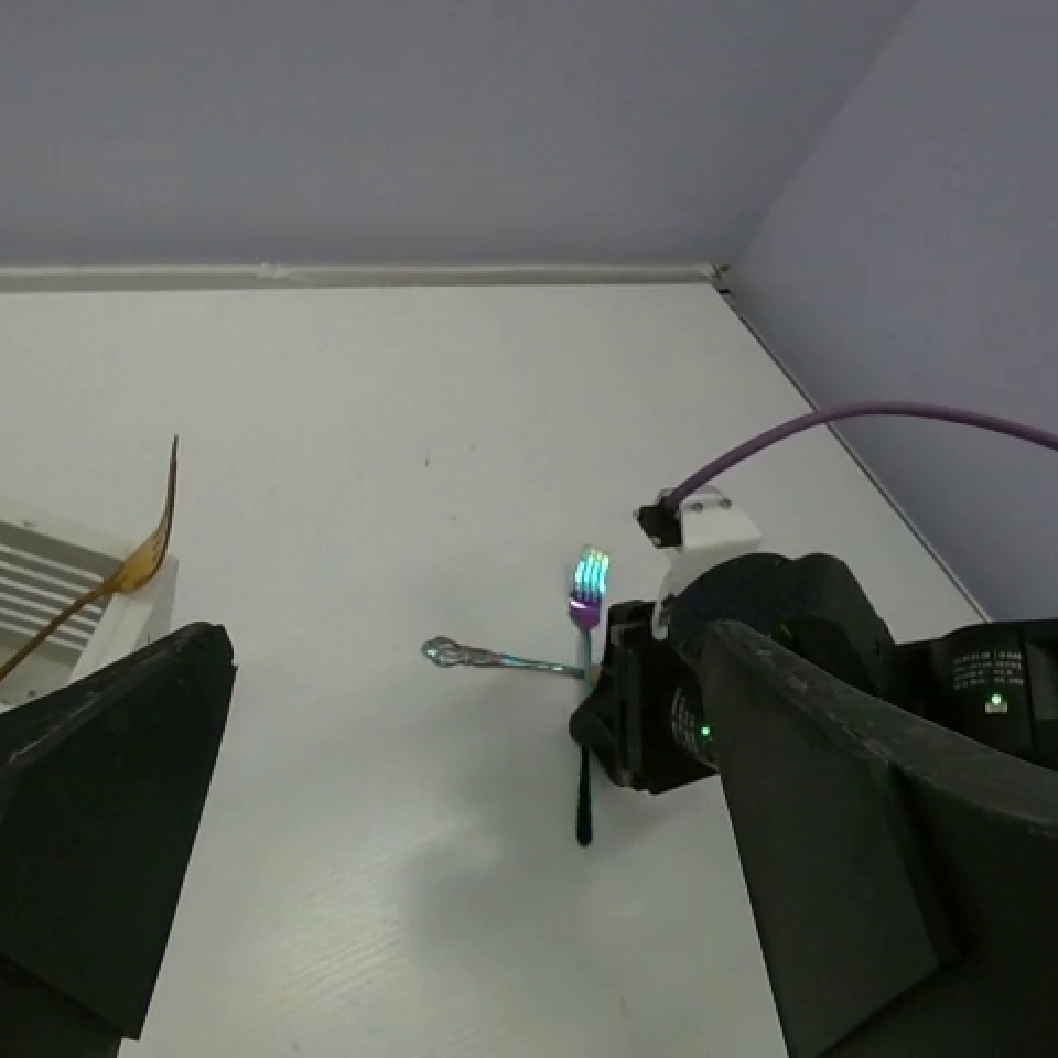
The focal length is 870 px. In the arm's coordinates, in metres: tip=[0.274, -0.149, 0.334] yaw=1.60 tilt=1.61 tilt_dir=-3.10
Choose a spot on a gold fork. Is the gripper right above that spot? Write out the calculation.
Gold fork: pixel (142, 567)
Spot straight below the gripper: (231, 1035)
Gap right in the image ≈ -0.077 m
Gap up in the image ≈ 0.131 m
Image right, in the arm's axes = (cos(yaw), sin(yaw)) = (cos(1.60), sin(1.60)) = (-0.029, 1.000)
Image up, in the arm's axes = (-sin(yaw), cos(yaw)) = (-1.000, -0.029)
Move = gap right · image right + gap up · image up = -0.077 · (-0.029, 1.000) + 0.131 · (-1.000, -0.029) = (-0.129, -0.081) m
New position = tip + move = (0.274, -0.149) + (-0.129, -0.081) = (0.145, -0.230) m
Length of the move = √((-0.129)² + (-0.081)²) = 0.152 m
Lined up (within 0.02 m)? 0.152 ≥ 0.02, so no
